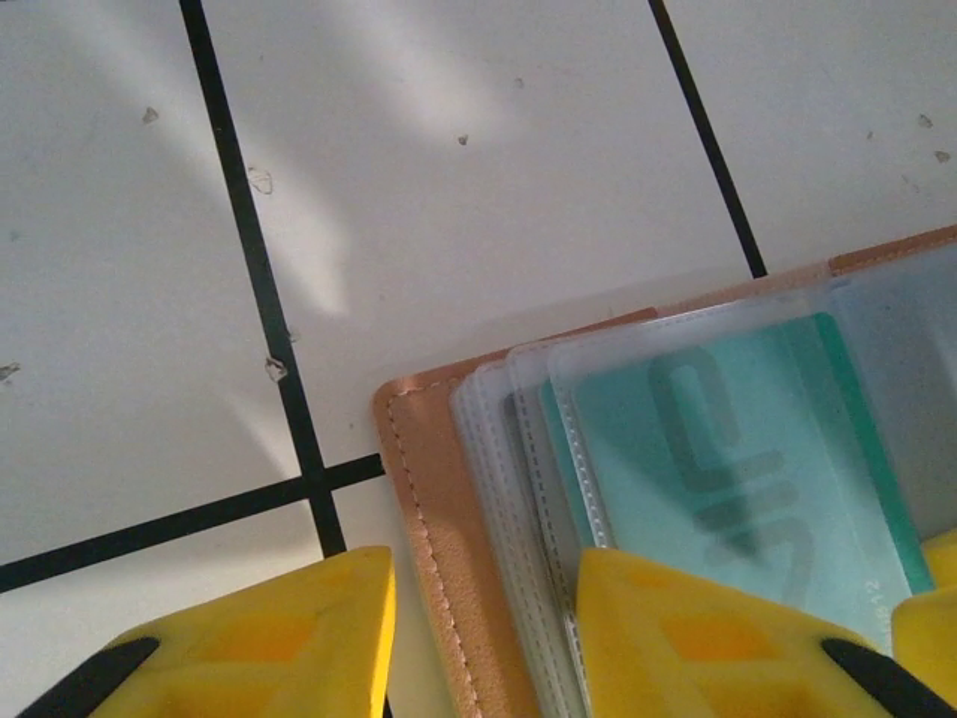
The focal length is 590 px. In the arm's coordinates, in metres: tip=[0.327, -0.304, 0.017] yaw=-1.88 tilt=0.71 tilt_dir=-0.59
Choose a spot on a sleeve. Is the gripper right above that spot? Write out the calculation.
Sleeve: at (763, 479)
Where the gripper would land: (474, 572)
Offset right in the picture ≈ 0.051 m
Offset up in the picture ≈ 0.015 m
Picture right, in the arm's axes = (cos(yaw), sin(yaw)) = (cos(-1.88), sin(-1.88)) = (-0.304, -0.953)
Picture up, in the arm's axes = (-sin(yaw), cos(yaw)) = (0.953, -0.304)
Move = offset right · picture right + offset up · picture up = 0.051 · (-0.304, -0.953) + 0.015 · (0.953, -0.304) = (-0.001, -0.053) m
New position = tip + move = (0.327, -0.304) + (-0.001, -0.053) = (0.326, -0.357) m
Length of the move = √((-0.001)² + (-0.053)²) = 0.053 m
Lined up (within 0.02 m)? 0.053 ≥ 0.02, so no
